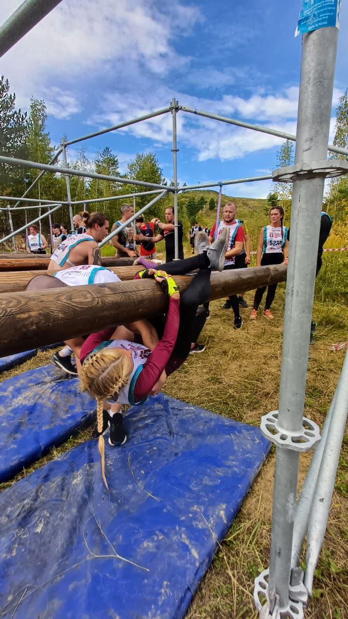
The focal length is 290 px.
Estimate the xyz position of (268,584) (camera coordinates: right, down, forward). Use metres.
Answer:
(0.35, 1.00, 1.04)

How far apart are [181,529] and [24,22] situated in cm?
197

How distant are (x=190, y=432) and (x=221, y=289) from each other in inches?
44.2

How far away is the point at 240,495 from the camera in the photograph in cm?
165

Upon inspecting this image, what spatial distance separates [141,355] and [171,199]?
28273mm

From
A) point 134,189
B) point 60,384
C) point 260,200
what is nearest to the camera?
point 60,384

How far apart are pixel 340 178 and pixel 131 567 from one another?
13219 mm

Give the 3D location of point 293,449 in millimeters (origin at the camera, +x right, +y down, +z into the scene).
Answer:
(351, 411, 841)

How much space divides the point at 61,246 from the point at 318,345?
3478 mm

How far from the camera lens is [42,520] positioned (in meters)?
1.60

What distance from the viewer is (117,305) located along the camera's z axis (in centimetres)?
139

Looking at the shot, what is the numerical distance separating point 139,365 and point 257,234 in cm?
896

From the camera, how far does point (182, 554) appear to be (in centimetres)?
137

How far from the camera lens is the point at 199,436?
7.07 ft

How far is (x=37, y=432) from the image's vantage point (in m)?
2.28

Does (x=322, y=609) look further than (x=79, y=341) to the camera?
No

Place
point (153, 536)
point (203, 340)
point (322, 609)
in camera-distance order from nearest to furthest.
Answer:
point (322, 609), point (153, 536), point (203, 340)

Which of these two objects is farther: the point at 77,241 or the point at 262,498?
the point at 77,241

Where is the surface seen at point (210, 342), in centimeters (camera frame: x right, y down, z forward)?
(53, 47, 413)

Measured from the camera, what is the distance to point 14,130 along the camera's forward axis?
81.7 ft

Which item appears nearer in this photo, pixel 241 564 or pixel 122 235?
pixel 241 564

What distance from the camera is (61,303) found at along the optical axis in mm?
1162

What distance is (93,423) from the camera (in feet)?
8.14
